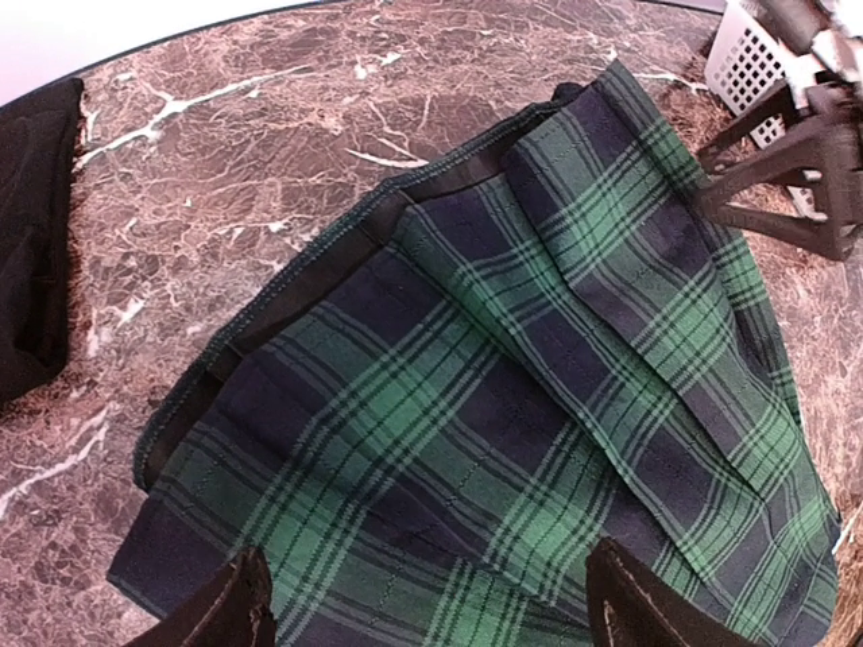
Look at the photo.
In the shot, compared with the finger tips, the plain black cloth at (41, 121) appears higher.
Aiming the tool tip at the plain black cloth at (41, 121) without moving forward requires 26.4 cm left and 12.5 cm up.
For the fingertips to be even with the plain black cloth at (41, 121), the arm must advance 19.5 cm.
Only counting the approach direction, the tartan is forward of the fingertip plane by 11.2 cm.
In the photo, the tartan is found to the right of the gripper.
